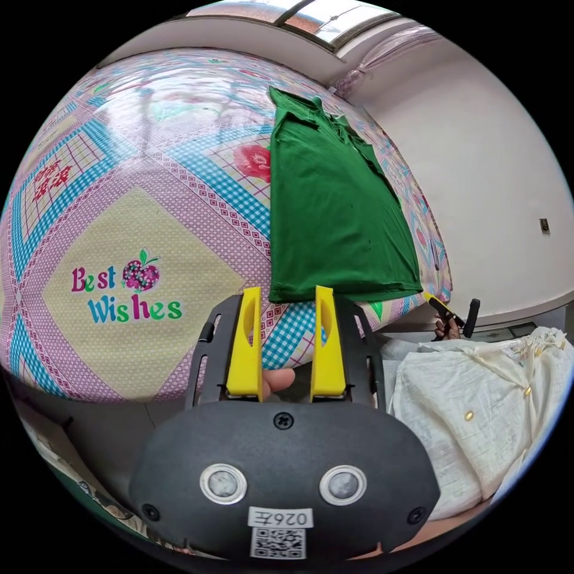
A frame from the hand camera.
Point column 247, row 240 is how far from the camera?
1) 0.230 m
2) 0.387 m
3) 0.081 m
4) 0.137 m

1

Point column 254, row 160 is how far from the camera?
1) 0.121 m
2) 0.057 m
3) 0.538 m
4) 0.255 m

4

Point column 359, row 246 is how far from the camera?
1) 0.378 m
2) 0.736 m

1

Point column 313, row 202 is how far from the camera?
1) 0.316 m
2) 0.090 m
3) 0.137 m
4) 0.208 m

1

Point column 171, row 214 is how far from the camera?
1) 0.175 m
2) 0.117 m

1

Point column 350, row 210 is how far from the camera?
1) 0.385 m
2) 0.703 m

1

